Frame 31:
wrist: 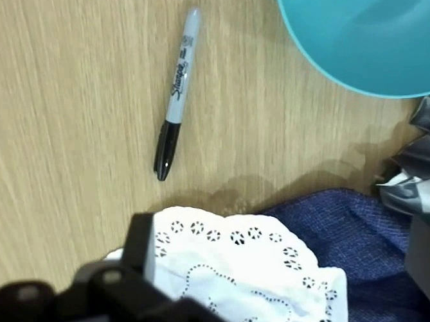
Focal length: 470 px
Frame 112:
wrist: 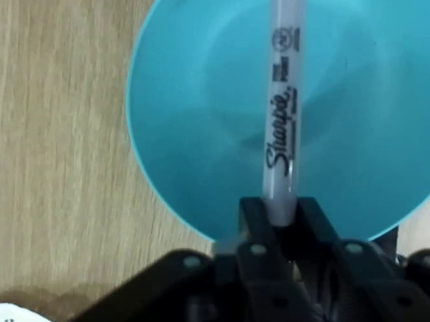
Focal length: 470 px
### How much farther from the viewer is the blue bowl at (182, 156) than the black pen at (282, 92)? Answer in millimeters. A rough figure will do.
133 mm

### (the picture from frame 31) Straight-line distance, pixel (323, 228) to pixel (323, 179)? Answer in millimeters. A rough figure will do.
42 mm

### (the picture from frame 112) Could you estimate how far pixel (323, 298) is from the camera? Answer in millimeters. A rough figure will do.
135 mm

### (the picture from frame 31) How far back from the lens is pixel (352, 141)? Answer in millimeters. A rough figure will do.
398 mm

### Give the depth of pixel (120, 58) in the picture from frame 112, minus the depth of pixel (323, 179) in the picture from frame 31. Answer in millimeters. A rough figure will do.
-120 mm

